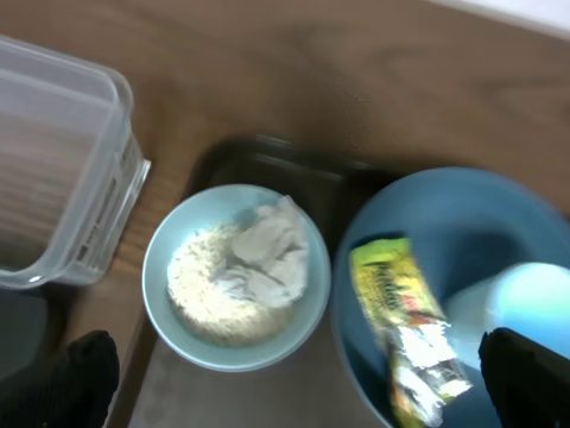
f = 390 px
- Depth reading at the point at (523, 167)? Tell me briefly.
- Its depth is about 0.355 m.
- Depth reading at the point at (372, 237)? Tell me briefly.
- Its depth is about 0.301 m.
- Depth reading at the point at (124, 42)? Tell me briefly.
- Its depth is about 0.352 m.
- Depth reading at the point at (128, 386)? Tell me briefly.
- Its depth is about 0.268 m.
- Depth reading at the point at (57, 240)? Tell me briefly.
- Its depth is about 0.206 m.
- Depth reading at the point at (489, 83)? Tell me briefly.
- Its depth is about 0.379 m.
